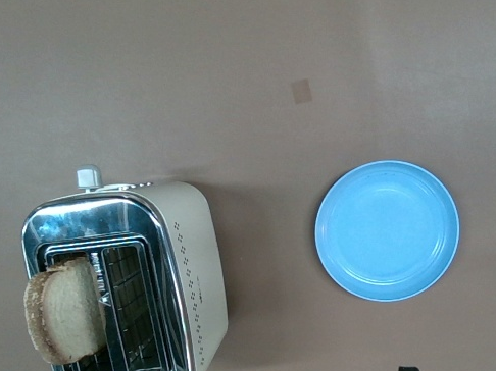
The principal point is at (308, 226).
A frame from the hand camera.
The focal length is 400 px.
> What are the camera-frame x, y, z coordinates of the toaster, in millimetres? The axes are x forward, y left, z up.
(389, 161, -8)
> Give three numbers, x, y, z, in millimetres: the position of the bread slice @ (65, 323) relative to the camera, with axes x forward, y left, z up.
(378, 234, -94)
